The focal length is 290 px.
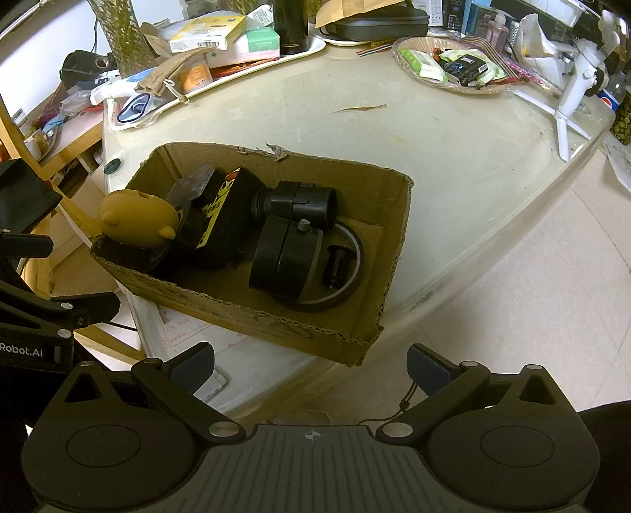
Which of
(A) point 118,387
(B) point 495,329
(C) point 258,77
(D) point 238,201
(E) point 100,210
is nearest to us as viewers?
(A) point 118,387

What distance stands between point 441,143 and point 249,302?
0.308 meters

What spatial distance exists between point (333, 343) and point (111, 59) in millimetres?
915

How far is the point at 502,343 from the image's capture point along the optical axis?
0.835 ft

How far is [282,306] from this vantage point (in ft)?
0.777

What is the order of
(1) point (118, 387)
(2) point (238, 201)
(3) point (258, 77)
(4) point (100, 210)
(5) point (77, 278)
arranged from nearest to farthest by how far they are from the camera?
(1) point (118, 387), (4) point (100, 210), (2) point (238, 201), (3) point (258, 77), (5) point (77, 278)

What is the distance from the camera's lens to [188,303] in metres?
0.197

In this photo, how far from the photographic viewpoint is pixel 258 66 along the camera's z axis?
406 millimetres

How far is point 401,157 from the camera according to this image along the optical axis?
320mm

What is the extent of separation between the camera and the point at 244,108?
378 millimetres

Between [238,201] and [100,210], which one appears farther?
[238,201]

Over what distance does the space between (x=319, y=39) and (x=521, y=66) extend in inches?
17.81

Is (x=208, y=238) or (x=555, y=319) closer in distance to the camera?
(x=208, y=238)

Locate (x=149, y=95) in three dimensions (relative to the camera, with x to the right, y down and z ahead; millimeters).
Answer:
(-240, -264, 329)

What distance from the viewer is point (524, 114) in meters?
0.376

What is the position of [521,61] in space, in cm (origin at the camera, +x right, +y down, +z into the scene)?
(50.0, -50.5, 42.5)

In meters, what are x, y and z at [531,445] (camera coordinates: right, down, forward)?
(0.047, 0.036, 0.042)

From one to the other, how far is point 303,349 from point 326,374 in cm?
3.8

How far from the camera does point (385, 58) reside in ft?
1.460

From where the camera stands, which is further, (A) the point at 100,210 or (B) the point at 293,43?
(B) the point at 293,43

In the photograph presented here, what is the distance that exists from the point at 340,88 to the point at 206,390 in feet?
1.445

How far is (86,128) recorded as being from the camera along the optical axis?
1.803 ft

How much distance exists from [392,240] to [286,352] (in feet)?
0.387
